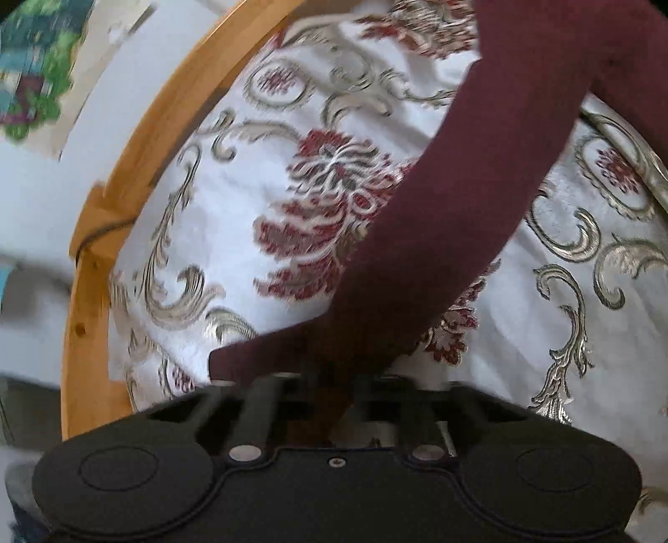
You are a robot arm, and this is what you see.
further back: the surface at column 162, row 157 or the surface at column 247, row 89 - The surface at column 162, row 157
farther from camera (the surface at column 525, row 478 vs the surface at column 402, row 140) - The surface at column 402, row 140
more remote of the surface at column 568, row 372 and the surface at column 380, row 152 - The surface at column 380, row 152
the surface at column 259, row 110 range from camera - 24.3cm
